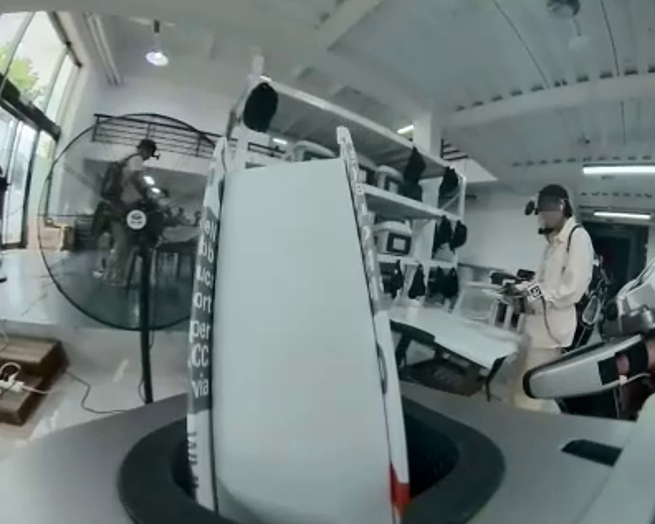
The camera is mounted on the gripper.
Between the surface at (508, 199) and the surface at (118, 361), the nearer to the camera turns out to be the surface at (118, 361).
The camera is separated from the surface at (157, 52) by 4.03 meters.
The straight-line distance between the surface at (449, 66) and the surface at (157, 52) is 6.33 meters.
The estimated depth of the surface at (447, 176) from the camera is 1.90 meters.
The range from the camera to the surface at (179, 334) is 1.62 meters.
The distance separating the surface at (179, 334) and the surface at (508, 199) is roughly 5.56 meters.
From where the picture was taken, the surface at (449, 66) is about 1.93 meters away.
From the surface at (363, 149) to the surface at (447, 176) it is 0.73 meters.
